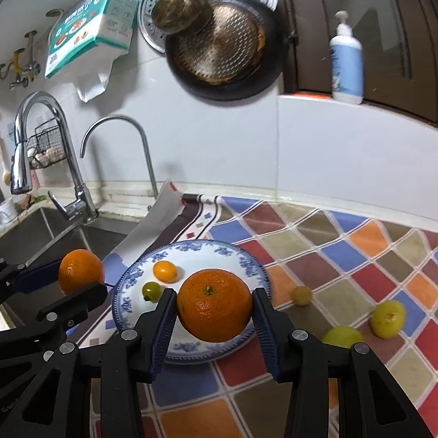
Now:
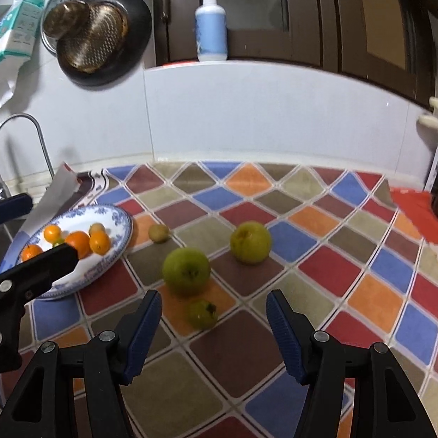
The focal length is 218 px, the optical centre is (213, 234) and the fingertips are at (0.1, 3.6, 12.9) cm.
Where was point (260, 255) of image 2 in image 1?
[394, 332]
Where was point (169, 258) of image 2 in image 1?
[337, 338]
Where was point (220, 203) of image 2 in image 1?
[348, 262]
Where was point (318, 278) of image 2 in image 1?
[426, 352]
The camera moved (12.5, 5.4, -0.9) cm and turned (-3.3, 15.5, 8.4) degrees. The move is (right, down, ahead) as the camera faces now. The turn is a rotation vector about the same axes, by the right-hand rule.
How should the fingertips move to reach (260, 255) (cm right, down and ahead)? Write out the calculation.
In image 1: (394, 332)
Lens distortion: too large to triangulate
Depth by eye ≈ 23.9 cm
Right of the camera = (x - centre x) · depth / focal length = (260 - 213) · 23.9 / 218 = 5.2 cm
Down from the camera = (y - centre y) · depth / focal length = (255 - 234) · 23.9 / 218 = 2.3 cm
Offset = (right, down, depth) - fingertips = (5.2, 2.3, 23.9) - (0.1, 3.6, 12.9) = (5.1, -1.3, 11.0) cm
Is that point where the fingertips would close? no
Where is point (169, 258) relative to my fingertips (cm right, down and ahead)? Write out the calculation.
In image 1: (337, 338)
Lens distortion: too large to triangulate
Depth by eye ≈ 21.4 cm
Right of the camera = (x - centre x) · depth / focal length = (169 - 213) · 21.4 / 218 = -4.3 cm
Down from the camera = (y - centre y) · depth / focal length = (258 - 234) · 21.4 / 218 = 2.4 cm
Offset = (right, down, depth) - fingertips = (-4.3, 2.4, 21.4) - (0.1, 3.6, 12.9) = (-4.4, -1.2, 8.5) cm
Is that point where the fingertips would close? no
